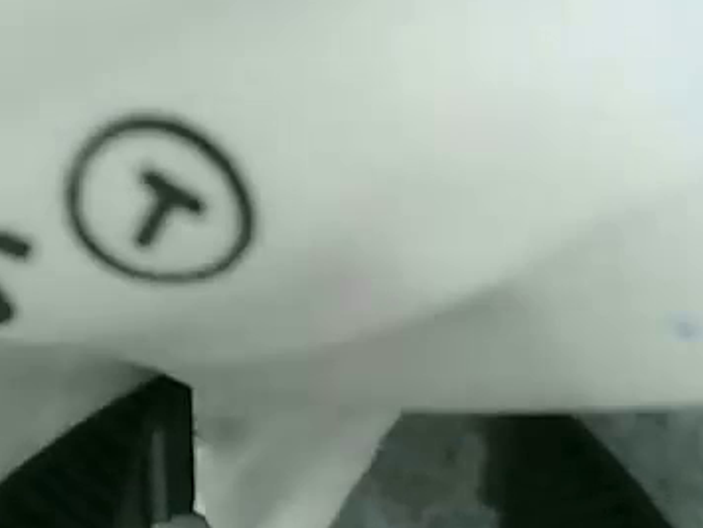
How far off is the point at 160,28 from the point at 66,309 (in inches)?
1.59

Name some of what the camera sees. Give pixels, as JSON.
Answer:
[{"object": "white shirt", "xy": [401, 32]}]

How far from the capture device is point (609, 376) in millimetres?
128

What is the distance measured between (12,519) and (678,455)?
0.097 meters

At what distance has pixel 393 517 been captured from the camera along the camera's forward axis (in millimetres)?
138

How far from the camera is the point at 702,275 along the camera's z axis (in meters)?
0.120

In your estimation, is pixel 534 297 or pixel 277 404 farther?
pixel 277 404

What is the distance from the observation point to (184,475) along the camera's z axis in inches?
5.87

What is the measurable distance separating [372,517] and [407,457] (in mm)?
11

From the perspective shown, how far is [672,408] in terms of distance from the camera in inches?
5.30

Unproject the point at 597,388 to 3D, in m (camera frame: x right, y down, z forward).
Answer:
(0.034, 0.017, 0.129)

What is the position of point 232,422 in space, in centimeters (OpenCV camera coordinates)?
(-2.1, 2.7, 15.3)

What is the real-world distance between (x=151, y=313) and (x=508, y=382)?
0.052m

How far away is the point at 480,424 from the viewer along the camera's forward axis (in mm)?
134

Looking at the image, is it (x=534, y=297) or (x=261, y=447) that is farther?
(x=261, y=447)

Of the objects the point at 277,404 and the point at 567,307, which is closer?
the point at 567,307

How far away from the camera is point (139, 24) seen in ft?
0.330

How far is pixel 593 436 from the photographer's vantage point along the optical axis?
0.450 ft
